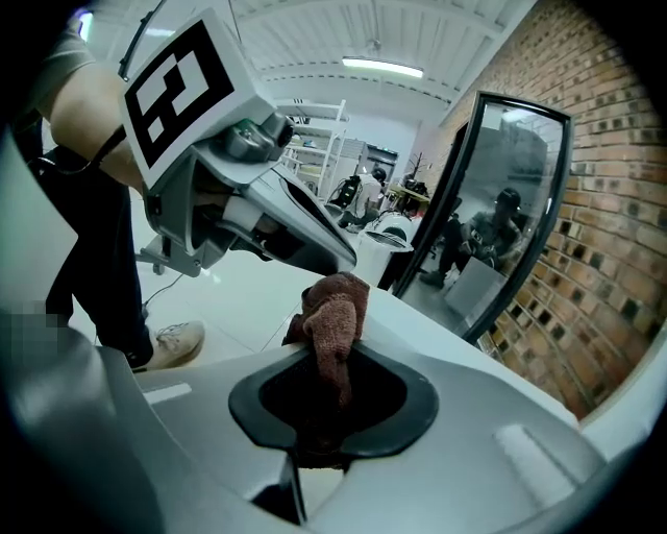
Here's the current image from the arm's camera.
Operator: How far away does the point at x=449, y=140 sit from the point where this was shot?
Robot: 1.592 m.
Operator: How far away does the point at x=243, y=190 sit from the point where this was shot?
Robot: 0.067 m.
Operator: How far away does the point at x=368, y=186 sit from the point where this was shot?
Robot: 1.618 m.
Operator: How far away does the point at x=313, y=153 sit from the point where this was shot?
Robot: 2.619 m.
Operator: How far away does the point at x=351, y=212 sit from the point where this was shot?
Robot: 1.746 m.
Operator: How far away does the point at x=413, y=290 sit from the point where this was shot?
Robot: 0.619 m.
